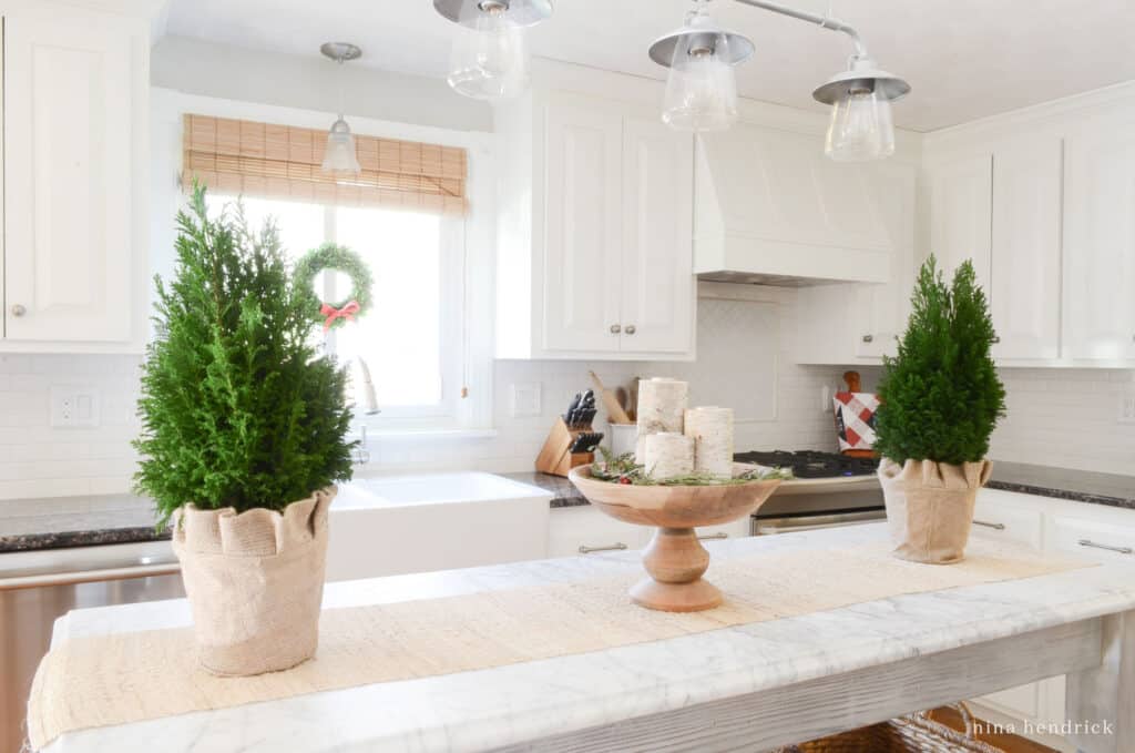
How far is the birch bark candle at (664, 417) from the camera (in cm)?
128.8
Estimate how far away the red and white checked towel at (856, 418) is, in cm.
385.4
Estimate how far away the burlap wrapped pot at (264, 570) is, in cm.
91.3
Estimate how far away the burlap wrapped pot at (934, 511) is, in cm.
150.9
